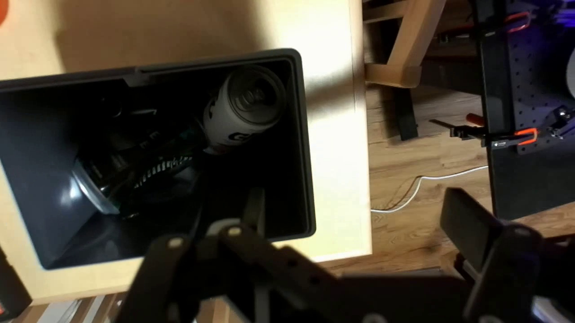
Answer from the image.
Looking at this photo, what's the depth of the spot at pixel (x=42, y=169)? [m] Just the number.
0.269

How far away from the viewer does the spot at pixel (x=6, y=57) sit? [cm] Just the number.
53.4

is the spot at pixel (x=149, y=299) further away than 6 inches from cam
No

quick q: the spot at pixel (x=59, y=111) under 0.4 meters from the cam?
Yes

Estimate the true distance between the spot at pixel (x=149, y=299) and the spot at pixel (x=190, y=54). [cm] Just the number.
53.6

